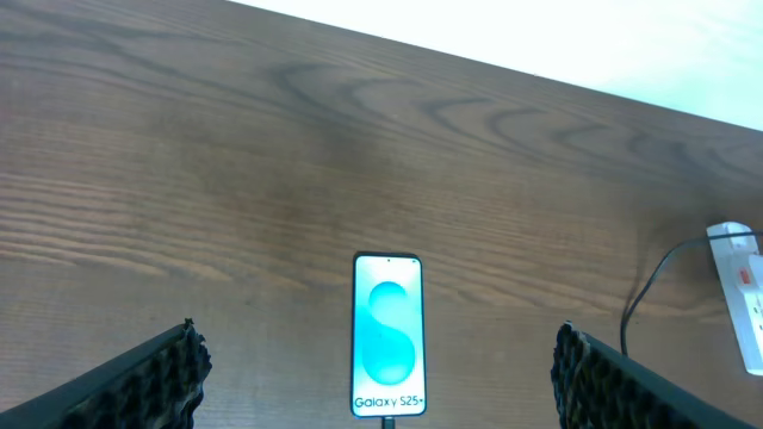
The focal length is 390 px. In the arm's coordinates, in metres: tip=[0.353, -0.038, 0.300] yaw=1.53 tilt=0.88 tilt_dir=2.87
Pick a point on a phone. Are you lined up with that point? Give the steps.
Phone: pixel (388, 386)
Where the gripper would land if it went straight down: (296, 366)
Gap right in the picture ≈ 0.089 m
Gap up in the picture ≈ -0.016 m
Picture right, in the arm's axes = (cos(yaw), sin(yaw)) = (cos(1.53), sin(1.53)) = (0.041, 0.999)
Picture up, in the arm's axes = (-sin(yaw), cos(yaw)) = (-0.999, 0.041)
Move = gap right × picture right + gap up × picture up = 0.089 × (0.041, 0.999) + (-0.016) × (-0.999, 0.041) = (0.020, 0.088) m
New position = tip + move = (0.353, -0.038) + (0.020, 0.088) = (0.373, 0.050) m
Distance to move = √(0.020² + 0.088²) = 0.090 m
Lined up (within 0.02 m)? 0.090 ≥ 0.02, so no
